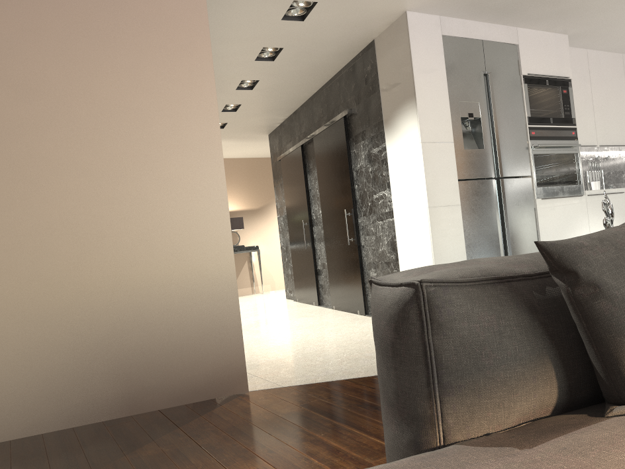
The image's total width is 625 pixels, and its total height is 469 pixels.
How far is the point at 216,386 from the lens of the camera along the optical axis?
3.23 metres

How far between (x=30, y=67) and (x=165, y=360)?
160cm

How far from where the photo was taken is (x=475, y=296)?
107 centimetres

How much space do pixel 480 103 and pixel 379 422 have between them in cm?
322

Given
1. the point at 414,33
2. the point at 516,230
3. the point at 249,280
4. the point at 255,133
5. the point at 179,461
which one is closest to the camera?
the point at 179,461

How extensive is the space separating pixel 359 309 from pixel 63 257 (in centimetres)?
343

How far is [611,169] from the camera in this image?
6.39m

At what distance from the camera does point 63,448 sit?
8.85 feet

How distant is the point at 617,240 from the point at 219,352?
2558 millimetres

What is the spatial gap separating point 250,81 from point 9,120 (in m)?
3.37

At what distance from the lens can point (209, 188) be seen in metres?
3.28

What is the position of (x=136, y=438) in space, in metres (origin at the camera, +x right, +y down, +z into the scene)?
(-0.77, 0.90, 2.68)

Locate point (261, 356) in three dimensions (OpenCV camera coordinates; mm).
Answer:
(-370, 887, 4325)

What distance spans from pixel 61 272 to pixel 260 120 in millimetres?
5191

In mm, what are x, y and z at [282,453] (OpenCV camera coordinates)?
(-112, 822, 2215)

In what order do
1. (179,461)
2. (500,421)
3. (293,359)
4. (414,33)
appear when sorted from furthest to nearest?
(414,33)
(293,359)
(179,461)
(500,421)

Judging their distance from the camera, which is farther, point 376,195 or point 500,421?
point 376,195

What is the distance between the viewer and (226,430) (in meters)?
2.61

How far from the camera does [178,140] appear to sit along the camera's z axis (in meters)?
3.24

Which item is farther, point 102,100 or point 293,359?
point 293,359

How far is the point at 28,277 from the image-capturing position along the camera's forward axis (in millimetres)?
3008

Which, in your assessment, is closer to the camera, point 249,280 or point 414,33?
point 414,33

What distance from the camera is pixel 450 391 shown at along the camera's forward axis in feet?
3.45
